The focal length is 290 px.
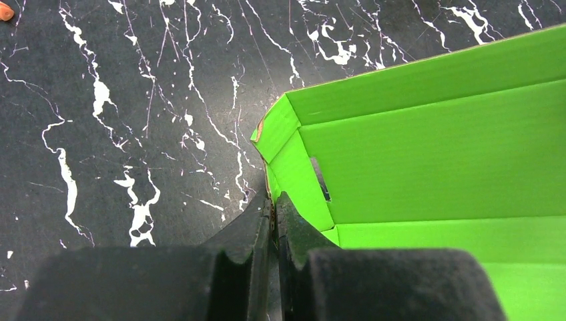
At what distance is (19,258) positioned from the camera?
18.3 centimetres

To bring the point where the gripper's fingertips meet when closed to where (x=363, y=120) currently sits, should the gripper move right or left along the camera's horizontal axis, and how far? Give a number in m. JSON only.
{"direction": "right", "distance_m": 0.046}

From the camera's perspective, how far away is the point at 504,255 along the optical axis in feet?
0.50

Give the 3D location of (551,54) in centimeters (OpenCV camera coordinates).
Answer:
(11.0, -4.4, 11.5)

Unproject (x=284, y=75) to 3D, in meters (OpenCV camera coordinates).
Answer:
(0.005, -0.069, 0.229)

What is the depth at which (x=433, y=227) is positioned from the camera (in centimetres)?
17.1

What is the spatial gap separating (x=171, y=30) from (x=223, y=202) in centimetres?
14.6

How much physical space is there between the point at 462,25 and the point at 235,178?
0.24m

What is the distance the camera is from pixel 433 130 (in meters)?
0.14

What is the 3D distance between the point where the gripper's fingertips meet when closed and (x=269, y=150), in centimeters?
2.6

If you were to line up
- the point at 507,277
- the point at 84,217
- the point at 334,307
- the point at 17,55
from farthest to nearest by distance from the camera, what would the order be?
the point at 17,55 > the point at 84,217 > the point at 507,277 > the point at 334,307

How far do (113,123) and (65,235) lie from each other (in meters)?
0.08

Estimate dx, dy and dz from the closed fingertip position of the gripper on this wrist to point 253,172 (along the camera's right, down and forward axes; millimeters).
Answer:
(-15, -11, 59)

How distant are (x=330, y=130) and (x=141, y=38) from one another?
0.577ft

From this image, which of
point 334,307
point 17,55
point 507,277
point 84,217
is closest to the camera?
point 334,307

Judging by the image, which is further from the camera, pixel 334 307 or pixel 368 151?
pixel 368 151

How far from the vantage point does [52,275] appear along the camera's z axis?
1.23 inches

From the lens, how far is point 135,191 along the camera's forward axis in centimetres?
19.9

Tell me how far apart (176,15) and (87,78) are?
86mm

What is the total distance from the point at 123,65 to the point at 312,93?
0.532 ft

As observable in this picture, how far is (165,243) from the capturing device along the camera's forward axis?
0.19 metres

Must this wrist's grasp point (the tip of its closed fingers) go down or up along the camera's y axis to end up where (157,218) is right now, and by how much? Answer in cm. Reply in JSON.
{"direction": "down", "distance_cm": 2.0}

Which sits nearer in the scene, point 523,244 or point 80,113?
point 523,244

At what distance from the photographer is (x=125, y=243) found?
0.19 m

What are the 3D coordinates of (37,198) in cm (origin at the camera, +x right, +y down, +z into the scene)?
(-16.3, 2.4, 19.3)

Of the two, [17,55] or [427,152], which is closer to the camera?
[427,152]

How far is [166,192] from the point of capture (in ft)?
0.66
